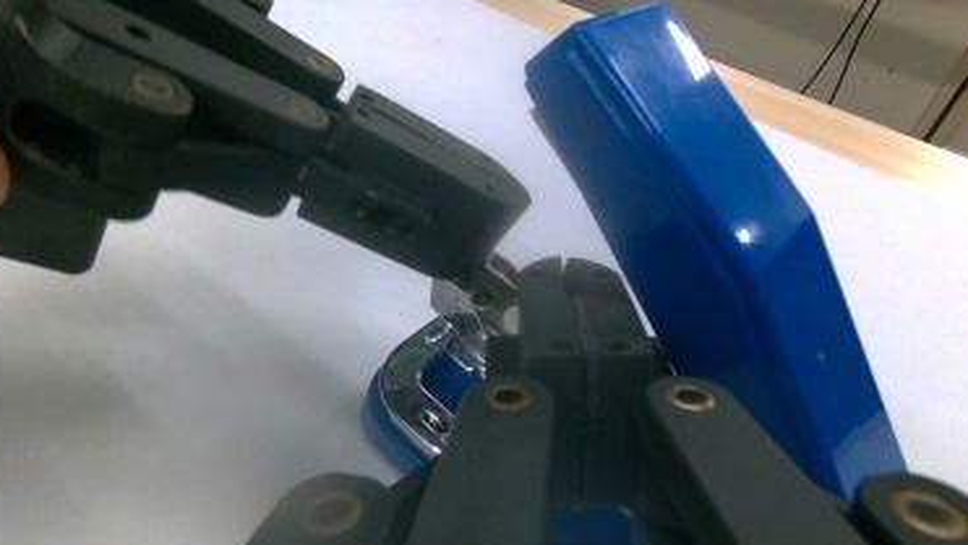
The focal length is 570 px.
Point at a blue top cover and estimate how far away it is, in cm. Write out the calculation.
Location: (700, 209)
Edges: (639, 301), (808, 209)
Size in pixels = √((808 - 639)² + (301 - 209)²) = 192 px
Actual size ≈ 2.5 cm
Distance = focal length × actual size / size in pixels = 570 × 2.5 / 192 = 7.4 cm
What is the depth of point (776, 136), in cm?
26.3
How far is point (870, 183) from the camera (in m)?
0.241
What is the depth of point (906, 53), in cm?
109.9
